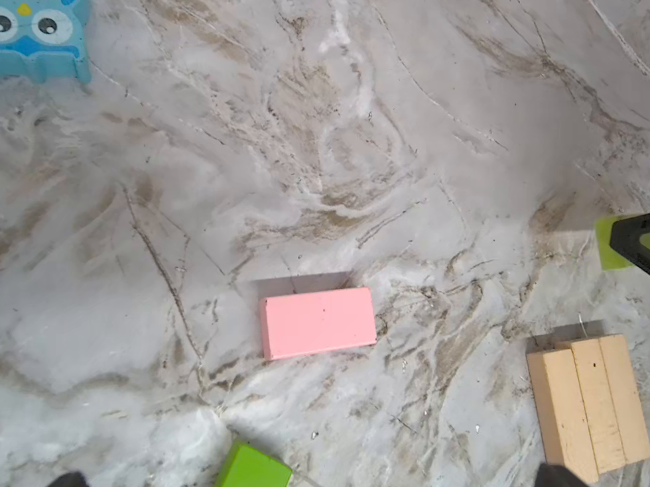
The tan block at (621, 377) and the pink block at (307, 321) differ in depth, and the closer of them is the pink block.
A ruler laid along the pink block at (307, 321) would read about 6 centimetres.
